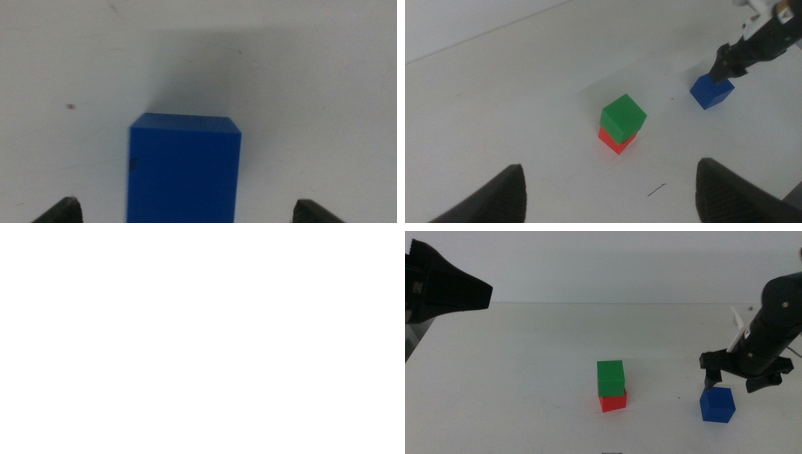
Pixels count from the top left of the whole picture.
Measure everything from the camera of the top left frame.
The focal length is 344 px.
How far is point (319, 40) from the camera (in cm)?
19.1
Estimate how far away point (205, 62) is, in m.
0.193
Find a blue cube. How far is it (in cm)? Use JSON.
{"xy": [184, 173], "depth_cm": 15.2}
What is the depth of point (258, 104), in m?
0.198
